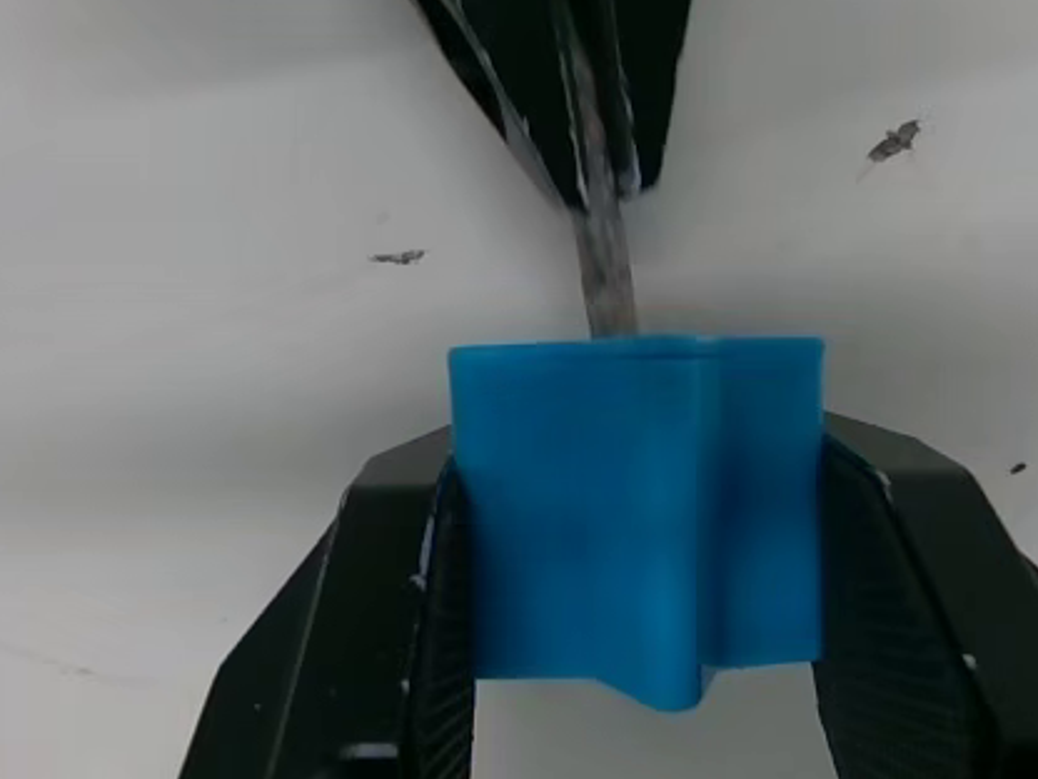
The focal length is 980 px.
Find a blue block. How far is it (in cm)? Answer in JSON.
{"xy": [640, 510], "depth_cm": 7.9}
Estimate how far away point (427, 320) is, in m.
0.109
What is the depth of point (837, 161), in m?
0.113
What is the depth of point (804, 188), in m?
0.112
